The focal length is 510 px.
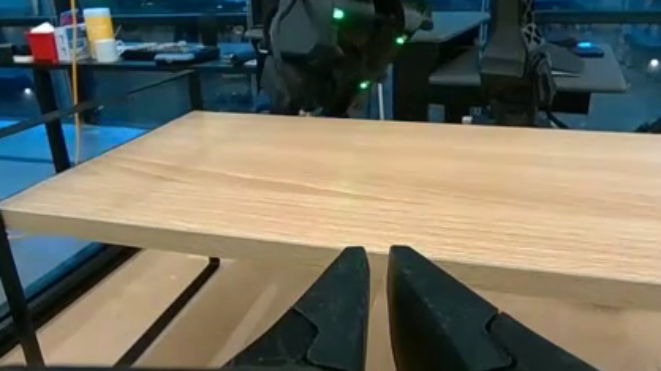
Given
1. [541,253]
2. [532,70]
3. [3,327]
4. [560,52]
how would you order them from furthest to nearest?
[560,52] > [532,70] > [3,327] > [541,253]

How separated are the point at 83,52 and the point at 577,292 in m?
2.54

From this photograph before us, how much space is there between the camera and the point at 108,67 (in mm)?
2252

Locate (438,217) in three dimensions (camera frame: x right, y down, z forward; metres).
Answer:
(0.055, 0.016, 0.258)

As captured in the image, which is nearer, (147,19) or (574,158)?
(574,158)

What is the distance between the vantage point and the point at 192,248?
246 millimetres

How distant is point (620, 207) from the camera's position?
0.27 m

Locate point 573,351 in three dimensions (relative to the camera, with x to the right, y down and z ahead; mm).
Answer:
(179, 123, 377)

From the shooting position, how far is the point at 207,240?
0.24m

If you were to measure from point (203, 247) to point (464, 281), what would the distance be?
4.77 inches

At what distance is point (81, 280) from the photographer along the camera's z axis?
43.2cm

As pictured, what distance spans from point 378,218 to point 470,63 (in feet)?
3.30

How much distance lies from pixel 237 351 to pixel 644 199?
0.941 ft

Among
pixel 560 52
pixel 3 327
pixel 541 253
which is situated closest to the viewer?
pixel 541 253

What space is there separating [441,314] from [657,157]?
348 millimetres

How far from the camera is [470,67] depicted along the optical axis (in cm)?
114.1

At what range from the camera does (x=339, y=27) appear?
0.44 m

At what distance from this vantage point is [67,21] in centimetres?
236.3

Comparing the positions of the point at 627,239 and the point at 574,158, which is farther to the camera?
the point at 574,158

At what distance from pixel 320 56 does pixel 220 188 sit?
0.20m

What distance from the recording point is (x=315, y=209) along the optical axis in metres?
0.27

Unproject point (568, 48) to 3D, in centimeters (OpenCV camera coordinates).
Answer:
(66.0, -38.2, 140.6)

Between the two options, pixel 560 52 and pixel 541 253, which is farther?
pixel 560 52
